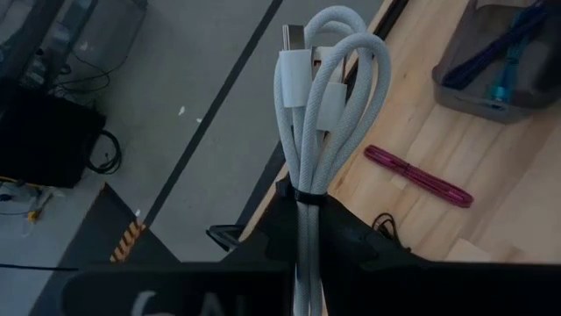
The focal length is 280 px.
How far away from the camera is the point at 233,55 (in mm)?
1804

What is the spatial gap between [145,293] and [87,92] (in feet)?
9.489

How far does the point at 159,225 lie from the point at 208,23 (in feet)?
4.579

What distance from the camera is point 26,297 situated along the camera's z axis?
2197 millimetres

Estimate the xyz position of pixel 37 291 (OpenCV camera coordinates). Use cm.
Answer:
(-188.2, 100.4, 215.7)

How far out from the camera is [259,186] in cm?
153.3

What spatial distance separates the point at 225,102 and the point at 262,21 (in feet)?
1.822

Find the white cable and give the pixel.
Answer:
(320, 104)

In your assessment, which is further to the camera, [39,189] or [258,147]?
[39,189]

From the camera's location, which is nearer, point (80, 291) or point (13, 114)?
point (80, 291)

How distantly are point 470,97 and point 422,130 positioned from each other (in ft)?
0.271

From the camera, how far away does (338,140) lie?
0.311 feet

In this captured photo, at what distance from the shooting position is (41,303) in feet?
6.898

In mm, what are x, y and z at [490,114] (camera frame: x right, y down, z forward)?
(305, -68, 412)

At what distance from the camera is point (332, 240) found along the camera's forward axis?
77 mm

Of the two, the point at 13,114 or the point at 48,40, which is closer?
the point at 13,114

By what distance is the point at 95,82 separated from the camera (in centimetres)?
234.1

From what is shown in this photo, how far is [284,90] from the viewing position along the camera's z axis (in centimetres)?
9.8
